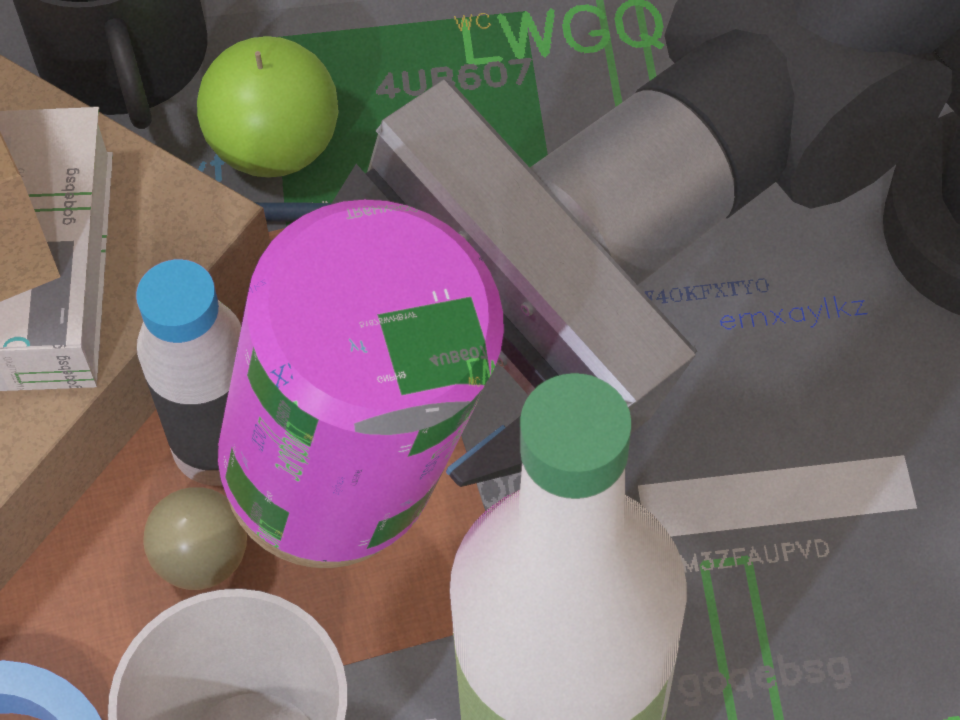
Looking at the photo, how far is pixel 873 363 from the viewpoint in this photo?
2.908ft

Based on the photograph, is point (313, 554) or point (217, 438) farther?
point (217, 438)

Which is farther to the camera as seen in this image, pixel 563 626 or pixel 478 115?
pixel 478 115

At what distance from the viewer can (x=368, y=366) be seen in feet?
1.989

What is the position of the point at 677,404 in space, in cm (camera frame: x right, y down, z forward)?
(8.8, 2.0, 87.8)

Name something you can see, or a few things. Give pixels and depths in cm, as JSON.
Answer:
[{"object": "mug", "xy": [116, 50], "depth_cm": 89.3}, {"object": "jar", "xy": [354, 379], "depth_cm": 60.4}]

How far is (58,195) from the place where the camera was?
2.737 feet

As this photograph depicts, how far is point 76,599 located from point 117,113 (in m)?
0.253

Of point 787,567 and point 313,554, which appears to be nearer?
point 313,554

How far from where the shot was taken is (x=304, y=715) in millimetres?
807

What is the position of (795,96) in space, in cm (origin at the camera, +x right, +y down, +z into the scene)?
(11.8, -9.8, 73.8)

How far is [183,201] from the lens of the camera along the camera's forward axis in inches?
34.37

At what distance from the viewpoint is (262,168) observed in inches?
35.91

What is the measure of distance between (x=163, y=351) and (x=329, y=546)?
0.122 meters

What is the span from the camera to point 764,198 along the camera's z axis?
3.054 feet

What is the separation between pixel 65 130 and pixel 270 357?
28.8 cm

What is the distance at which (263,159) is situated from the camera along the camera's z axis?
90.6 cm

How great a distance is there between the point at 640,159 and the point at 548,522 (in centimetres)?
19.4
